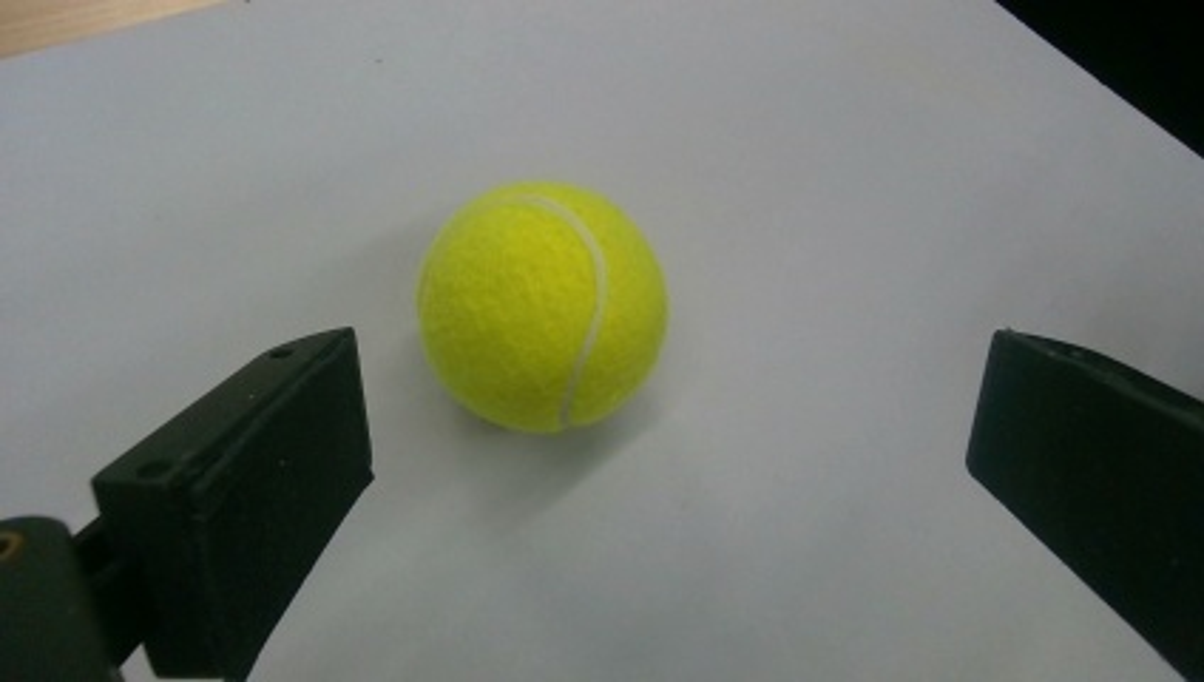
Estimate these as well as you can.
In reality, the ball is 6.1 centimeters wide.
